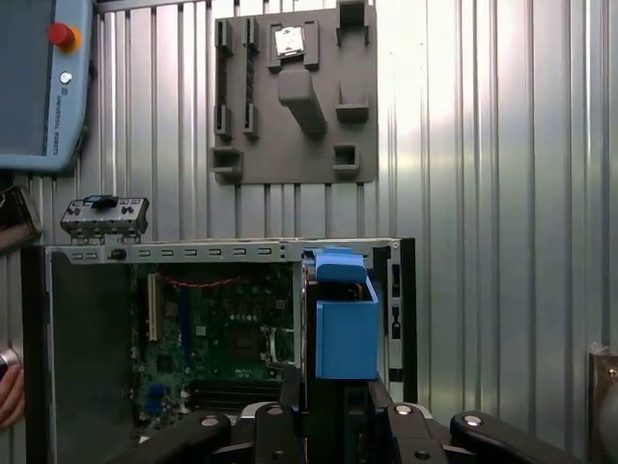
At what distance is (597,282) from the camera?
432 millimetres

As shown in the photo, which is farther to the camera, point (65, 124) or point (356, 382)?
point (65, 124)

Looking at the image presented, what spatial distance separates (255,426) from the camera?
10.4cm

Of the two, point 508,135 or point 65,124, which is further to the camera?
point 65,124

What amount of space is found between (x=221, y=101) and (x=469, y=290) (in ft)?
1.26

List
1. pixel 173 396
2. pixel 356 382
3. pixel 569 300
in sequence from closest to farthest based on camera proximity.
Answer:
pixel 356 382
pixel 569 300
pixel 173 396

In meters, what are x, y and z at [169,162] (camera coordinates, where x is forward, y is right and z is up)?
(0.517, -0.190, 0.101)

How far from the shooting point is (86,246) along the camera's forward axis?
1.128 feet

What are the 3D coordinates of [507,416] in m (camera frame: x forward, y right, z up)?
(0.449, 0.235, -0.212)

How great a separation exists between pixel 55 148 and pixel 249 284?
0.32 m

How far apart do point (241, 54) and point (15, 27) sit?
12.53 inches

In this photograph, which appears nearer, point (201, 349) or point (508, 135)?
point (508, 135)

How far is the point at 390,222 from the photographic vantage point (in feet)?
1.54

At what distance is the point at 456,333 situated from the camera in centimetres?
45.7

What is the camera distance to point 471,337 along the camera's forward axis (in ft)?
1.49

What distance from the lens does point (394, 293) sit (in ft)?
1.00

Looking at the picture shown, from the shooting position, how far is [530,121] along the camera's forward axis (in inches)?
17.48

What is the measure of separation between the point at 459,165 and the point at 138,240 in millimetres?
372

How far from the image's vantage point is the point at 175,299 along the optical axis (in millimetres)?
492

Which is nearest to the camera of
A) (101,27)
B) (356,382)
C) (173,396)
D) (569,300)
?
(356,382)

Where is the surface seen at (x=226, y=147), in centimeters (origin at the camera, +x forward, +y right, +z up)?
(45.5, -9.8, 10.7)

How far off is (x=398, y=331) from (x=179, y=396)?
33.3cm

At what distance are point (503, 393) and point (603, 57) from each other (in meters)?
0.41
